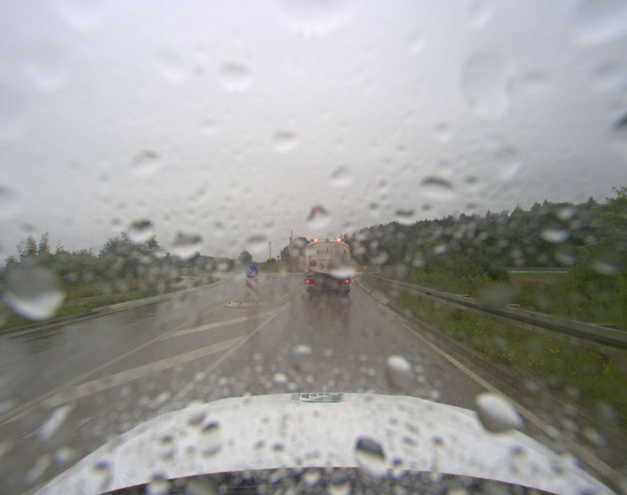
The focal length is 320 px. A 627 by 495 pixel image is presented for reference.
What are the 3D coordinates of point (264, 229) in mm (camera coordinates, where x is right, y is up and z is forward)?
(-2104, 713, 13989)

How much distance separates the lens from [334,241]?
17.0m

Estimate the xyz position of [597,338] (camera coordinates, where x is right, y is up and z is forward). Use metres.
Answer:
(5.28, -1.67, 5.95)

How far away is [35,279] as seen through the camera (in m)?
17.6

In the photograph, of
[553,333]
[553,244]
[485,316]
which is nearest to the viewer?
[553,333]

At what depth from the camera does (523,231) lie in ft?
218

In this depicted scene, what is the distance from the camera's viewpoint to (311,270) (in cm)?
1708

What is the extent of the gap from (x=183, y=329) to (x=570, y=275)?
11.8m

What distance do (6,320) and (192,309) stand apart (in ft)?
18.0

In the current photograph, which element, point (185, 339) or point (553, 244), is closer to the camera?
point (185, 339)

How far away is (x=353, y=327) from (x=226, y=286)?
675 centimetres

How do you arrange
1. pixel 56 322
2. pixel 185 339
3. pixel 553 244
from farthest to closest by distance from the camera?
pixel 553 244 → pixel 56 322 → pixel 185 339

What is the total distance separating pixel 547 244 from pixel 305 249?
219 ft

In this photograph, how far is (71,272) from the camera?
74.7 ft

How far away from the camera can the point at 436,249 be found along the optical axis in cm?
7179

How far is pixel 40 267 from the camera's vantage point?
60.1ft

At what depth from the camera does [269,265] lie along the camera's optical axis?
1399 centimetres

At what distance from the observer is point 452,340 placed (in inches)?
239

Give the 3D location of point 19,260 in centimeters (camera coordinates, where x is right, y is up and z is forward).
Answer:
(-1668, -76, 1832)

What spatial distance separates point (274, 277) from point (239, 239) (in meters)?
2.18

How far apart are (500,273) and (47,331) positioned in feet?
137

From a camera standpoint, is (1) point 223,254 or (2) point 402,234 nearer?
(1) point 223,254

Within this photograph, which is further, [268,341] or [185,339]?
[268,341]
